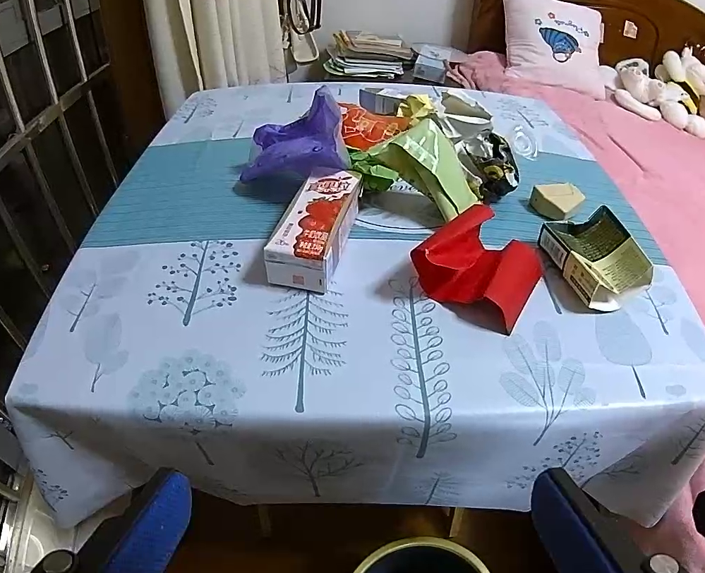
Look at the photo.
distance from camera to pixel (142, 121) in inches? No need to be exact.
35 in

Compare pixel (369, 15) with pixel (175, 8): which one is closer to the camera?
pixel (175, 8)

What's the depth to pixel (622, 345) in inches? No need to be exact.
12 in

